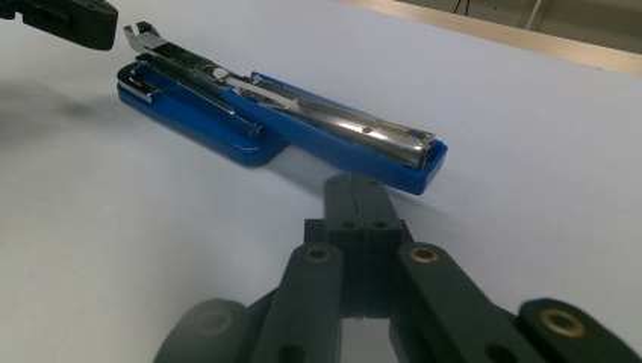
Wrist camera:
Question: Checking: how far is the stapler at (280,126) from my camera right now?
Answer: 6in

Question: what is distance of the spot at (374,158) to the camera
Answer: 5in

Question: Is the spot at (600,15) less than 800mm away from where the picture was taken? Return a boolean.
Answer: false

